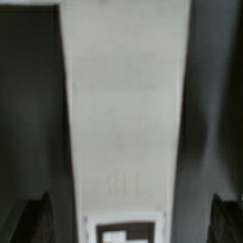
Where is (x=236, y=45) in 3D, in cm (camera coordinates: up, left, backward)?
(1.8, -4.9, -8.0)

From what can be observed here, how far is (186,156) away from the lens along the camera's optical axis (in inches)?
3.69

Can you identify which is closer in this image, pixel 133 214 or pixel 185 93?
pixel 133 214

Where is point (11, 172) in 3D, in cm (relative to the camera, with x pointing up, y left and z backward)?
(-1.4, 5.4, -9.3)

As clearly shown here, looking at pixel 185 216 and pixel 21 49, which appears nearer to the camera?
pixel 21 49

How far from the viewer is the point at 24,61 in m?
0.079

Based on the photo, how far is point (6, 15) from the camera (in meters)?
0.073

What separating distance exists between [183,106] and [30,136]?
0.235ft

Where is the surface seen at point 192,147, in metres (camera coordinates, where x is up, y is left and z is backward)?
(-0.007, -0.035, -0.092)

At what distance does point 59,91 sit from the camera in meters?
0.083

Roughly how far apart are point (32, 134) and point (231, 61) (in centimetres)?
9.1

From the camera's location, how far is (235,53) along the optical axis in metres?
0.081

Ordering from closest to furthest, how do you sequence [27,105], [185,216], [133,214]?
[133,214], [27,105], [185,216]

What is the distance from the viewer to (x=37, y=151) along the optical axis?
0.296ft

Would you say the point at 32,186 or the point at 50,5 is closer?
the point at 50,5

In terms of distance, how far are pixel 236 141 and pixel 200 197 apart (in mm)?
24

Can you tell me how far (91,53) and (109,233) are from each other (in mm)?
34

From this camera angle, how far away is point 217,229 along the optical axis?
0.077 metres

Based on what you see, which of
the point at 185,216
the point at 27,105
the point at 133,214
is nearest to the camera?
the point at 133,214

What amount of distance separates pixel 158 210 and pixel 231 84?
0.168 ft

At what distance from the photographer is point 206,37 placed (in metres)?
0.078

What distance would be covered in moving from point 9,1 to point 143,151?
61 millimetres

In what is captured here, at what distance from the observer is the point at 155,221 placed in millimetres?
62
